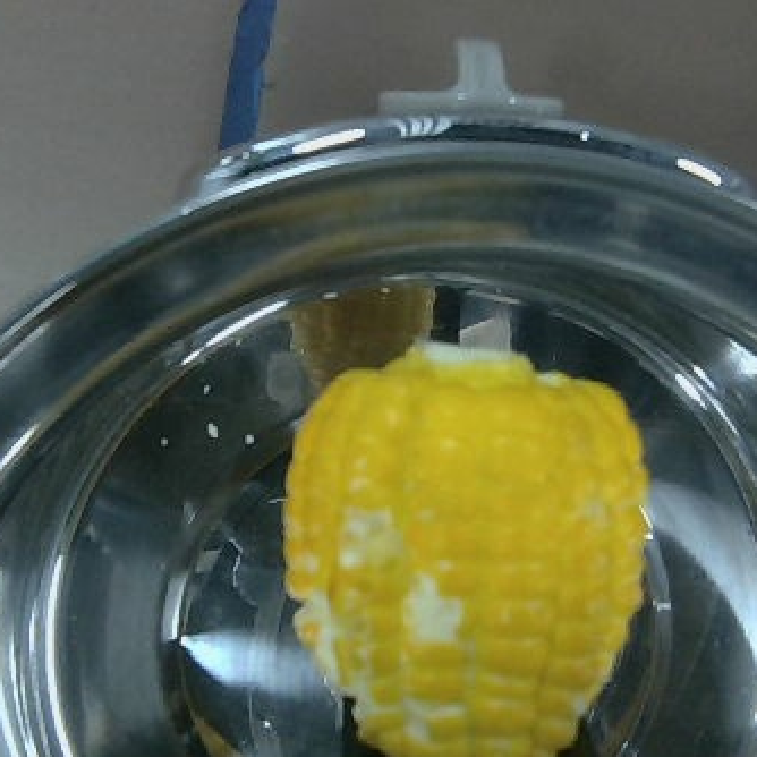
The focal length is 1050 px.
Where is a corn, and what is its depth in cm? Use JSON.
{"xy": [465, 486], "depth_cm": 12.7}
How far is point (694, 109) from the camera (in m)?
0.303
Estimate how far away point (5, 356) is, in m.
0.169
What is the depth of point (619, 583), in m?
0.133
